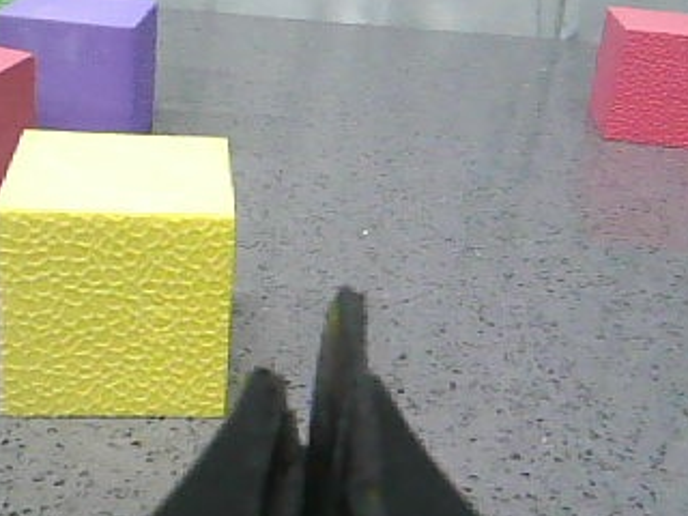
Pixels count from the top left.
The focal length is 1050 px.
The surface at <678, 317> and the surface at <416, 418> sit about 4.9 inches from each other.
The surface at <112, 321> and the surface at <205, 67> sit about 14.7 inches from each other.
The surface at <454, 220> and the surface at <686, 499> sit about 7.1 inches from each other.
